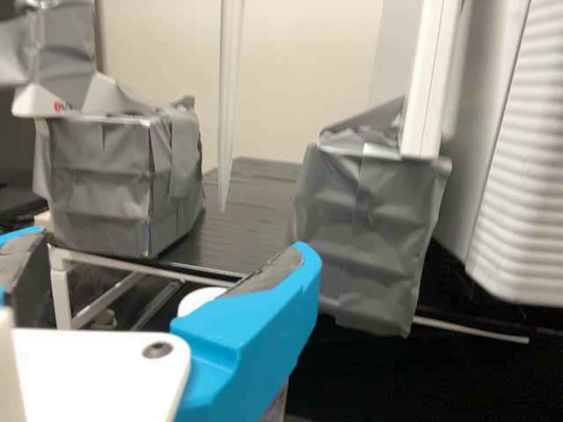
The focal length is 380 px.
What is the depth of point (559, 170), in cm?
19.1
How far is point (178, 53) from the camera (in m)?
0.948
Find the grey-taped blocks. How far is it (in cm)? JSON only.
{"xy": [369, 238], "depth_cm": 23.9}
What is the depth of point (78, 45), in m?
0.291
